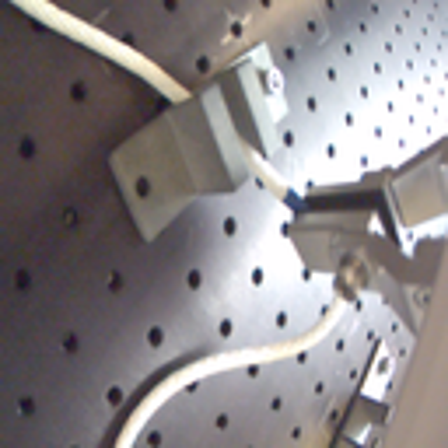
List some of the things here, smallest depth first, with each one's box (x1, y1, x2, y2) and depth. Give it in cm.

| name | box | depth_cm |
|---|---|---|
| white cable | [10, 0, 189, 102] | 12.9 |
| small silver metal bracket | [217, 42, 287, 158] | 13.5 |
| gray metal connector block | [108, 84, 248, 242] | 13.7 |
| white cable | [242, 140, 290, 203] | 14.9 |
| white cable | [116, 298, 346, 448] | 16.2 |
| small silver metal bracket | [332, 340, 396, 448] | 22.4 |

